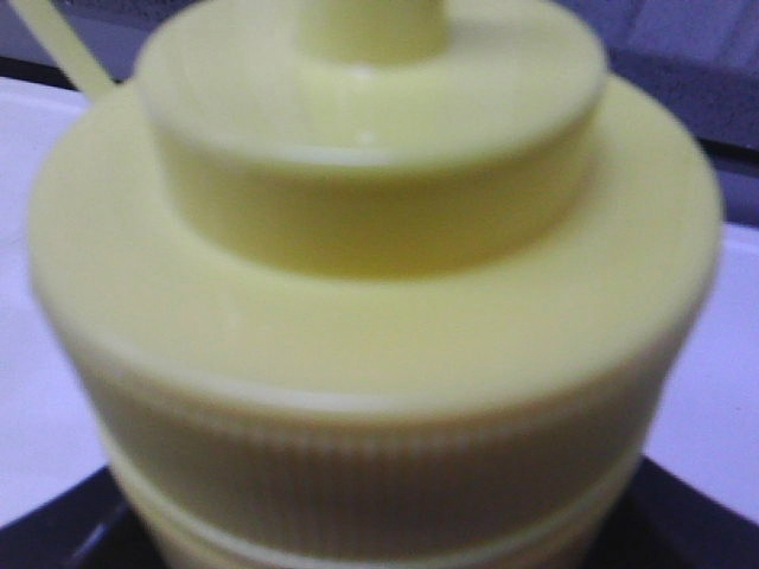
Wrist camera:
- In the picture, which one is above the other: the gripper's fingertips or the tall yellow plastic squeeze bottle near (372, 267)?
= the tall yellow plastic squeeze bottle near (372, 267)
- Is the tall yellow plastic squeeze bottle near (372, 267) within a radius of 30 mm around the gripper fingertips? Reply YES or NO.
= NO
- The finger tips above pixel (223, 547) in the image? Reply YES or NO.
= YES
